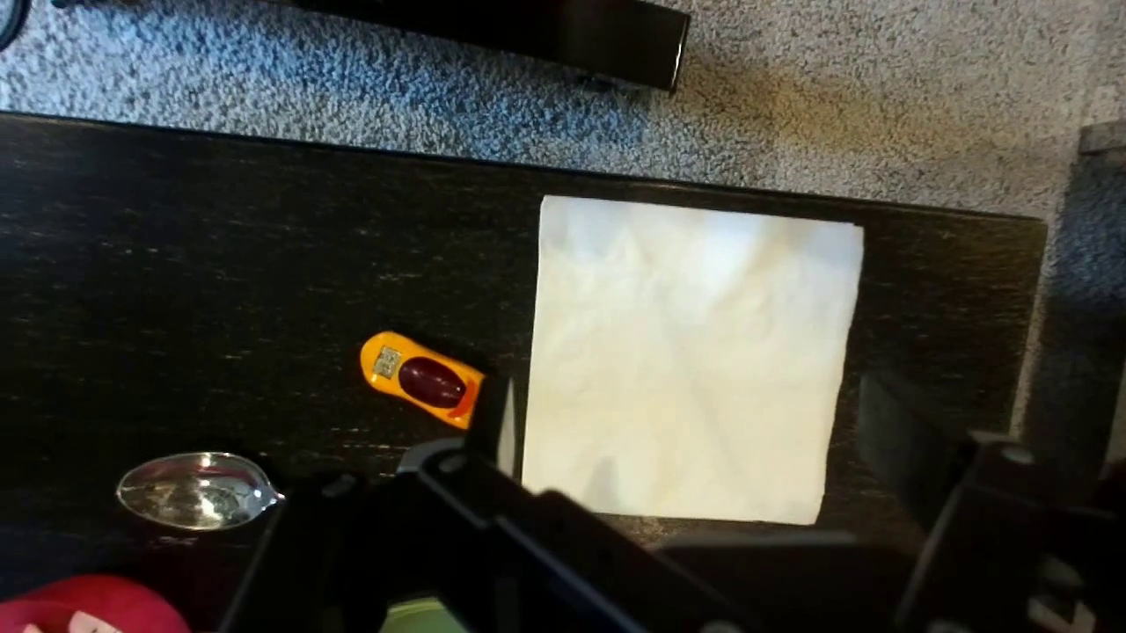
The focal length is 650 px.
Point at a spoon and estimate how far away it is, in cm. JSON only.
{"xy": [198, 491], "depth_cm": 33.1}
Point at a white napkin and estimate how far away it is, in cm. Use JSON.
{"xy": [694, 351], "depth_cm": 33.7}
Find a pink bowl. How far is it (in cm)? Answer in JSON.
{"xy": [97, 601], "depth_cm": 32.0}
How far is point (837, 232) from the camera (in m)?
0.331
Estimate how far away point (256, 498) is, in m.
0.339
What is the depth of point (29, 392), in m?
0.333
